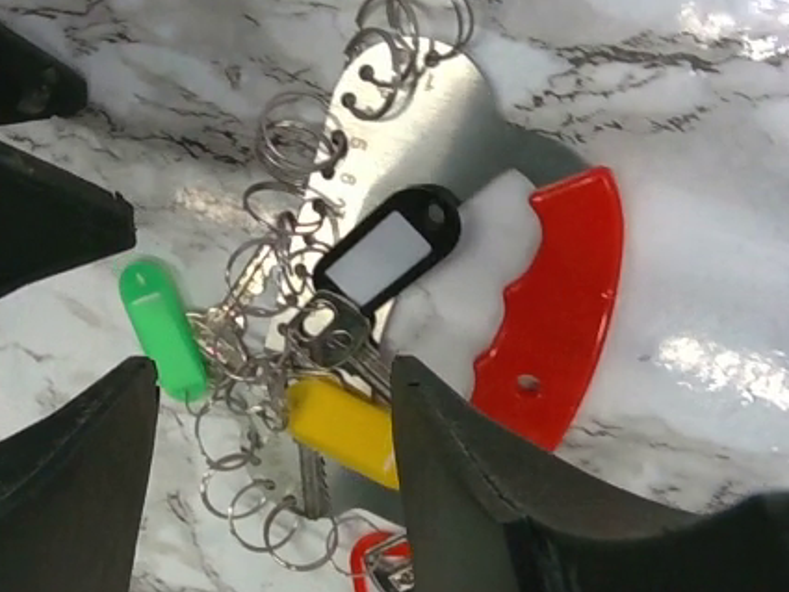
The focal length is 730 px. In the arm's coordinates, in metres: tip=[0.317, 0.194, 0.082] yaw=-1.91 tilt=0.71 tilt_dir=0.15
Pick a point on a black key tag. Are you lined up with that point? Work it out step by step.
Black key tag: at (387, 251)
Spot straight below the gripper: (360, 294)
Offset right in the image: about 0.008 m
Offset up in the image: about 0.013 m
Image right, in the arm's axes = (cos(yaw), sin(yaw)) = (cos(-1.91), sin(-1.91)) = (-0.333, -0.943)
Image up, in the arm's axes = (-sin(yaw), cos(yaw)) = (0.943, -0.333)
Move = offset right * image right + offset up * image up = 0.008 * (-0.333, -0.943) + 0.013 * (0.943, -0.333) = (0.010, -0.012) m
New position = tip + move = (0.317, 0.194) + (0.010, -0.012) = (0.327, 0.182) m
Distance to move = sqrt(0.010^2 + (-0.012)^2) = 0.016 m
Lined up (within 0.02 m)? 0.016 < 0.02, so yes
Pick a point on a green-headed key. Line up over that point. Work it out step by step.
Green-headed key: at (160, 325)
Spot straight below the gripper: (360, 294)
Offset right in the image: about -0.067 m
Offset up in the image: about -0.016 m
Image right, in the arm's axes = (cos(yaw), sin(yaw)) = (cos(-1.91), sin(-1.91)) = (-0.333, -0.943)
Image up, in the arm's axes = (-sin(yaw), cos(yaw)) = (0.943, -0.333)
Move = offset right * image right + offset up * image up = -0.067 * (-0.333, -0.943) + (-0.016) * (0.943, -0.333) = (0.007, 0.069) m
New position = tip + move = (0.317, 0.194) + (0.007, 0.069) = (0.324, 0.263) m
Distance to move = sqrt(0.007^2 + 0.069^2) = 0.069 m
Lined up before moving (within 0.02 m)? 0.069 >= 0.02, so no
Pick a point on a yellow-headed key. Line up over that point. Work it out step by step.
Yellow-headed key: at (342, 429)
Spot straight below the gripper: (360, 294)
Offset right in the image: about -0.005 m
Offset up in the image: about -0.041 m
Image right, in the arm's axes = (cos(yaw), sin(yaw)) = (cos(-1.91), sin(-1.91)) = (-0.333, -0.943)
Image up, in the arm's axes = (-sin(yaw), cos(yaw)) = (0.943, -0.333)
Move = offset right * image right + offset up * image up = -0.005 * (-0.333, -0.943) + (-0.041) * (0.943, -0.333) = (-0.037, 0.018) m
New position = tip + move = (0.317, 0.194) + (-0.037, 0.018) = (0.280, 0.212) m
Distance to move = sqrt((-0.037)^2 + 0.018^2) = 0.041 m
Lined up before moving (within 0.02 m)? 0.041 >= 0.02, so no
